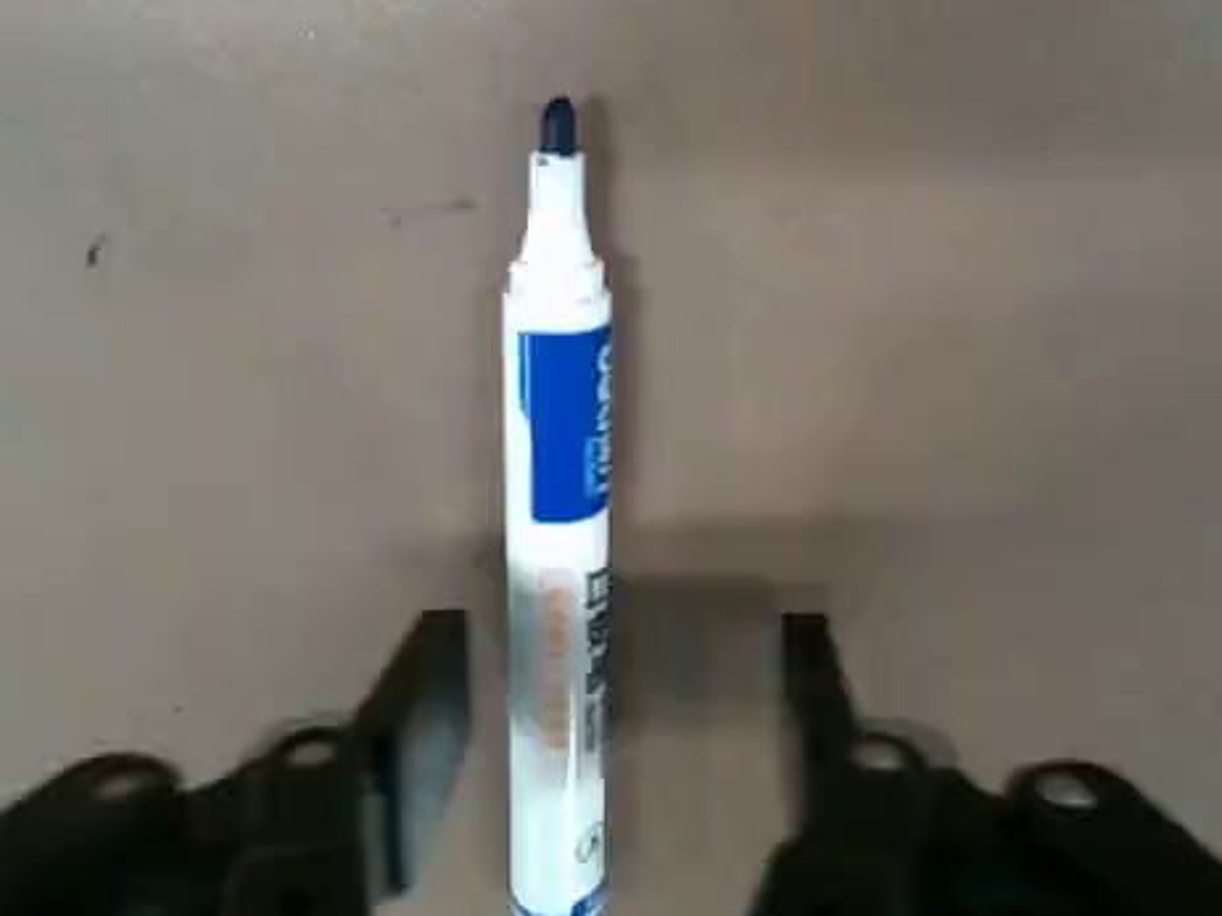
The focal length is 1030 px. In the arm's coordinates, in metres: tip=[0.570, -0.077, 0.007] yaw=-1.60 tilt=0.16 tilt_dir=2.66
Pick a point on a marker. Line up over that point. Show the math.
Marker: at (563, 529)
Spot straight below the gripper: (633, 629)
Offset right in the image ≈ -0.008 m
Offset up in the image ≈ 0.025 m
Image right, in the arm's axes = (cos(yaw), sin(yaw)) = (cos(-1.60), sin(-1.60)) = (-0.029, -1.000)
Image up, in the arm's axes = (-sin(yaw), cos(yaw)) = (1.000, -0.029)
Move = offset right × image right + offset up × image up = -0.008 × (-0.029, -1.000) + 0.025 × (1.000, -0.029) = (0.025, 0.007) m
Target = tip + move = (0.570, -0.077) + (0.025, 0.007) = (0.595, -0.070) m
Length of the move = √(0.025² + 0.007²) = 0.026 m
Already lined up (within 0.02 m)? 0.026 ≥ 0.02, so no
